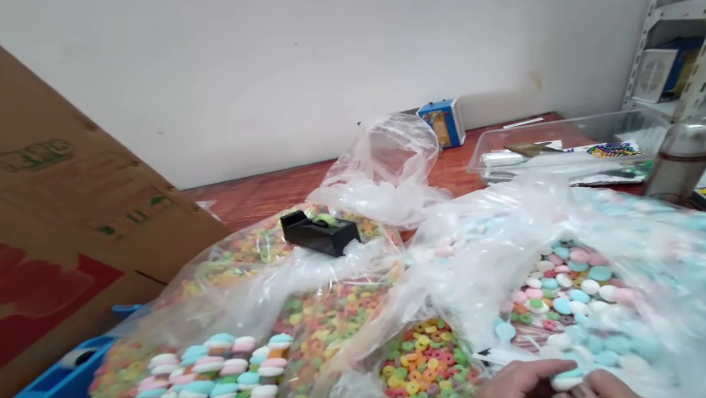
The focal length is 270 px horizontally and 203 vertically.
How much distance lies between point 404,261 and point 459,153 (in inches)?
23.92

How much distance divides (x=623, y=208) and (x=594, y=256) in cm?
13.2

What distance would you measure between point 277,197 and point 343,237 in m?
0.678

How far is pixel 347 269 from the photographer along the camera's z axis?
1.311 feet

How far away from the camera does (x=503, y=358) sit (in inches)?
10.54

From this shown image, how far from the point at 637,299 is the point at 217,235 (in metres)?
0.927

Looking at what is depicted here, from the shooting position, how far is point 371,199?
0.487 meters

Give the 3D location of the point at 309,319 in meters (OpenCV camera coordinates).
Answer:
(-0.061, 0.229, 0.391)

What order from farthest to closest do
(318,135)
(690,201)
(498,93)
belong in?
(318,135) > (498,93) > (690,201)

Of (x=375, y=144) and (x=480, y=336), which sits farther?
(x=375, y=144)

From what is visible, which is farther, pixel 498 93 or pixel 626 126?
pixel 498 93

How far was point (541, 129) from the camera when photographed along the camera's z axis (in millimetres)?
672

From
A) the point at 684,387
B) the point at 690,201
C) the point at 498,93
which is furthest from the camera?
the point at 498,93

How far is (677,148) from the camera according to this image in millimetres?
306

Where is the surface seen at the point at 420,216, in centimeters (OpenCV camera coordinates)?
(12.2, 4.0, 47.0)

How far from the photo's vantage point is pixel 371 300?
38.9cm

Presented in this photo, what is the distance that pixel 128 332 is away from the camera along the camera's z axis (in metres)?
0.535

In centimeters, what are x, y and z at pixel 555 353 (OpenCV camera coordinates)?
(24.2, 25.0, 26.1)

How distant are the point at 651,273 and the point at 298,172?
1227 mm

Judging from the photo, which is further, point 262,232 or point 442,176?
point 442,176

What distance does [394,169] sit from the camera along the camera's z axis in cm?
69.9

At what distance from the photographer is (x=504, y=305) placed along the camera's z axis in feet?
1.093

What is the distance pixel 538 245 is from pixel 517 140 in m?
0.521
